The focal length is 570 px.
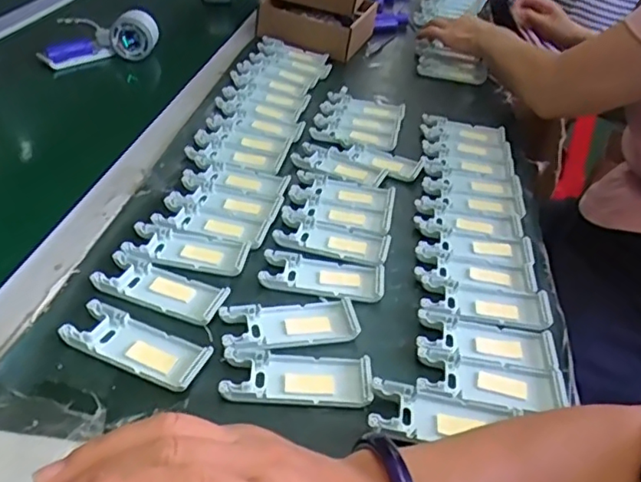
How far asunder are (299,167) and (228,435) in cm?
41.6

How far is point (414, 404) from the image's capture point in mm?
394

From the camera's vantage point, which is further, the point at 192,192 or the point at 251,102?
the point at 251,102

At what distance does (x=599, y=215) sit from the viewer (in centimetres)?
72.3

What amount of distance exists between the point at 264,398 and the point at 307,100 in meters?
0.472

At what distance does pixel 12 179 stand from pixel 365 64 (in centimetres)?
111.8

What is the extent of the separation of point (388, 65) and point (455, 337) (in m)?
0.551

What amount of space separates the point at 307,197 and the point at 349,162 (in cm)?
9.4

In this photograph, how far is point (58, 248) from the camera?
0.490m

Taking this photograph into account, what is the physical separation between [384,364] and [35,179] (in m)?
1.455

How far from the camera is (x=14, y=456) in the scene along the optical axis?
1.102 feet

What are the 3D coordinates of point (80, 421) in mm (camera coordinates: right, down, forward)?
(-153, 115, 365)

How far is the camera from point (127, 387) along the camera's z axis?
1.284ft

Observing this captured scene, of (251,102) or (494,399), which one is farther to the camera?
(251,102)

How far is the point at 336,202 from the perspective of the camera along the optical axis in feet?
1.927

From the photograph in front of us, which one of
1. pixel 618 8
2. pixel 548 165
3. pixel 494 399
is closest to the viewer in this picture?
pixel 494 399

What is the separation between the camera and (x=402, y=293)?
493 millimetres

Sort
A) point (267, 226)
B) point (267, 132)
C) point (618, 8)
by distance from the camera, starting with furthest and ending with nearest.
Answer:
point (618, 8), point (267, 132), point (267, 226)

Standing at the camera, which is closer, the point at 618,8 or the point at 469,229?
the point at 469,229

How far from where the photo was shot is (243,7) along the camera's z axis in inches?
43.72

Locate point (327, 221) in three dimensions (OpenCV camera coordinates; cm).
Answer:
(0.7, -1.9, 55.9)

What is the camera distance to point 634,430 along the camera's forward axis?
12.96 inches

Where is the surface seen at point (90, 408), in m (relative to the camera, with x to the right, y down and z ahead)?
(-0.151, 0.110, 0.375)
